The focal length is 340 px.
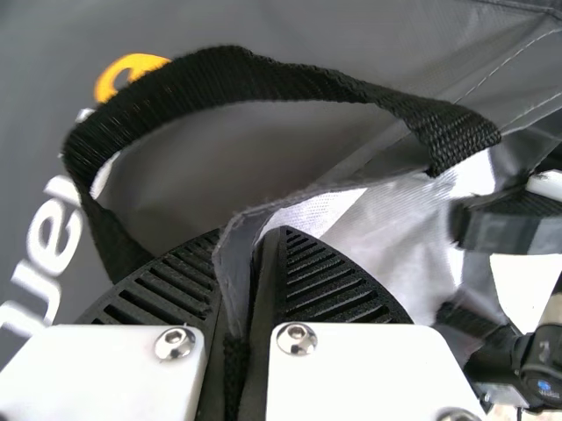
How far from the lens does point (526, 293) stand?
0.653 meters
